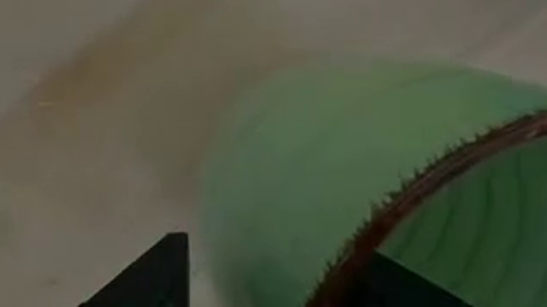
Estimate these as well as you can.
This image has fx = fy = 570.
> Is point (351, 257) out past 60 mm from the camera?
Yes.
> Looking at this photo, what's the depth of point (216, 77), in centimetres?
Around 17.7 cm.
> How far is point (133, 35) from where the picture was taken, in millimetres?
Around 164 mm.
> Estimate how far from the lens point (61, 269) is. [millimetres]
Around 178 mm.
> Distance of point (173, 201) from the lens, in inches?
Around 7.3 in.
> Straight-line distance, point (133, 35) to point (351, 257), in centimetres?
Around 10.6 cm.
